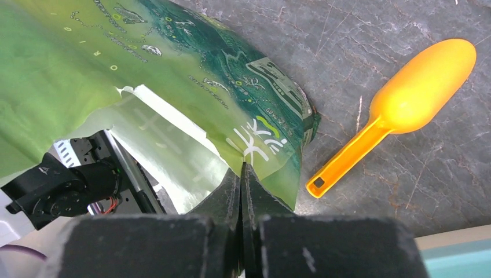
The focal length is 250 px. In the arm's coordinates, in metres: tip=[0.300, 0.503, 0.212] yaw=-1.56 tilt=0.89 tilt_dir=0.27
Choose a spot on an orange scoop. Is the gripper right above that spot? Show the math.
Orange scoop: at (408, 101)
Where the gripper would land: (285, 148)
Error right in the picture ≈ 0.132 m
Error up in the picture ≈ 0.053 m
Picture right, in the arm's axes = (cos(yaw), sin(yaw)) = (cos(-1.56), sin(-1.56)) = (0.011, -1.000)
Picture up, in the arm's axes = (-sin(yaw), cos(yaw)) = (1.000, 0.011)
Move = error right × picture right + error up × picture up = 0.132 × (0.011, -1.000) + 0.053 × (1.000, 0.011) = (0.054, -0.131) m
Goal = tip + move = (0.300, 0.503) + (0.054, -0.131) = (0.354, 0.372) m
Length of the move = √(0.054² + (-0.131)²) = 0.142 m
Lined up (within 0.02 m)? 0.142 ≥ 0.02, so no
